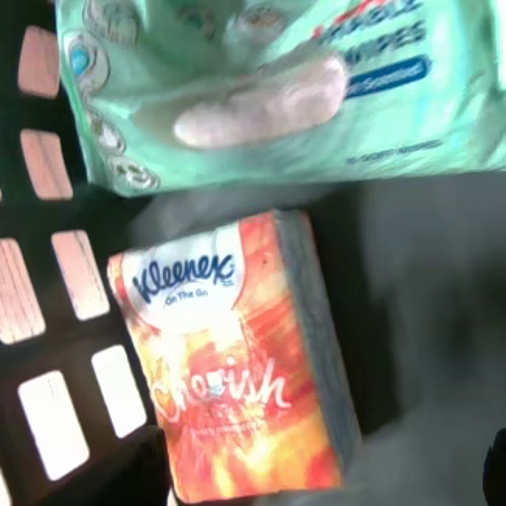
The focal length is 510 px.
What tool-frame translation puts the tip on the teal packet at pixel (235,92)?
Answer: Left by 0.019 metres, up by 0.061 metres, forward by 0.049 metres
